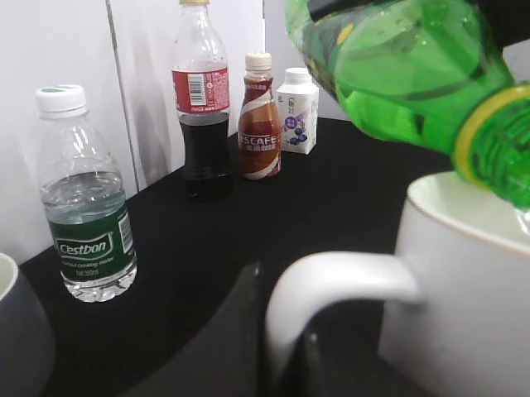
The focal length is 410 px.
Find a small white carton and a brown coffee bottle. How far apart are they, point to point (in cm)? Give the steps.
Small white carton: pixel (298, 99), depth: about 61.6 cm
Brown coffee bottle: pixel (259, 120), depth: about 52.6 cm
Offset in the image plane: about 7.3 cm
Depth offset = 61.6 - 52.6 = 9.0 cm
Total distance = sqrt(offset in the image plane^2 + depth offset^2) = sqrt(7.3^2 + 9.0^2) = 11.6 cm
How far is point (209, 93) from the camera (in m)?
0.448
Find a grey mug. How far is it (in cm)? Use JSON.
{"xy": [21, 331], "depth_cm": 23.8}
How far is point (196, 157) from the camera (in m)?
0.480
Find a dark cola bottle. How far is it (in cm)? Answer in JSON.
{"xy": [201, 99], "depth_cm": 44.8}
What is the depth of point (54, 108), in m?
0.286
